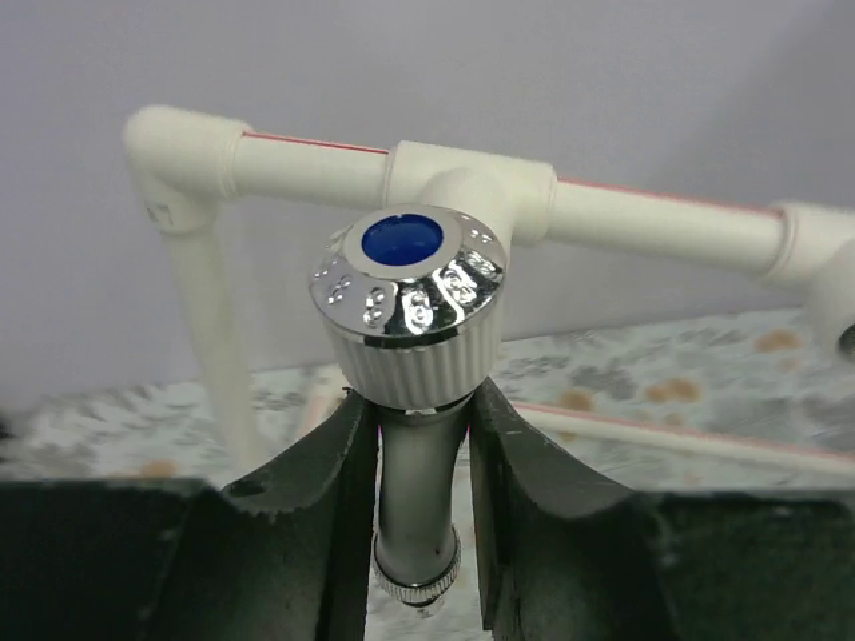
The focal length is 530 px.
* **the white elbow-shaped faucet seen at <405, 286> fingertip range:** 59 millimetres
